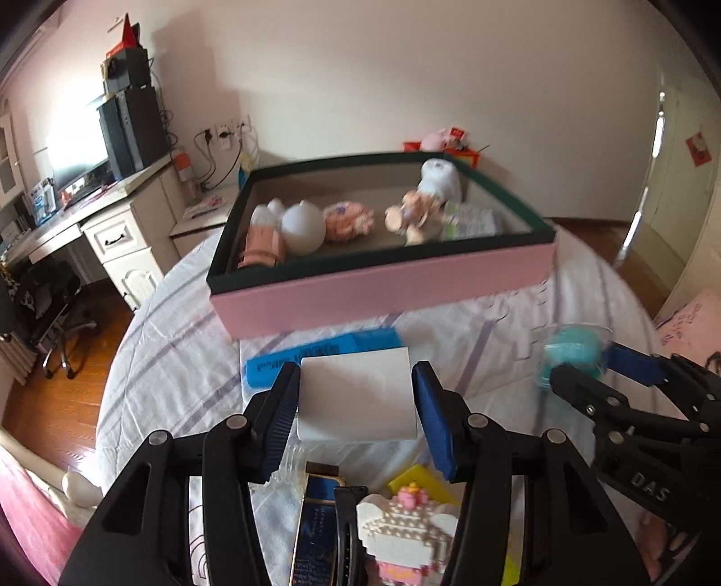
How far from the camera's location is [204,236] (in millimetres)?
988

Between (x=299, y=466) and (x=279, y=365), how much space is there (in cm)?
6.5

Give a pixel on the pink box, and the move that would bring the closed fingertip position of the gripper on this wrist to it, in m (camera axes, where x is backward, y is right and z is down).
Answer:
[383,284], offset (-0.057, 0.020, -0.043)

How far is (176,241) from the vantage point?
975mm

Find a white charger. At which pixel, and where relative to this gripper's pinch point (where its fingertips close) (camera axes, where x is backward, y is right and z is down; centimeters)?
[356, 397], offset (3.0, 0.1, 0.3)

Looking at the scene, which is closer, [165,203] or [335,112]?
[165,203]

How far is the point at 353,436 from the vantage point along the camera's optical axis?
98 mm

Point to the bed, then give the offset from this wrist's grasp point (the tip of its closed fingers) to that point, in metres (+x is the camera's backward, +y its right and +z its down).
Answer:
(180, 343), offset (-0.061, -0.140, 0.003)

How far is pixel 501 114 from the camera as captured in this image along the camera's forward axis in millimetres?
1139

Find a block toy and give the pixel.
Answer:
(406, 532)

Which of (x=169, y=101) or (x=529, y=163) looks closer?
(x=169, y=101)

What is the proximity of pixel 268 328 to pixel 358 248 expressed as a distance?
0.378 ft

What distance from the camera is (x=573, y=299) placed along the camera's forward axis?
0.203 meters

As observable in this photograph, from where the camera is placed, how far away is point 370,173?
0.357m

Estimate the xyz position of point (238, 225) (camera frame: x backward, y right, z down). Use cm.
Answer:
(-23.6, -10.7, -6.6)

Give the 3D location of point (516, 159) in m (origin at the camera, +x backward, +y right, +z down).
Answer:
(-1.335, 0.992, -0.839)

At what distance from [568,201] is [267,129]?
6.937 ft

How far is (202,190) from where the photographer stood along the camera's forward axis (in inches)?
46.01

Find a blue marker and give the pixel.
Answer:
[325, 352]

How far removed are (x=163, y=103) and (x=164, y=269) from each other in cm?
83.2

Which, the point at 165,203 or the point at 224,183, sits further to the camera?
the point at 224,183

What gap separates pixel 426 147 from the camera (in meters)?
1.133
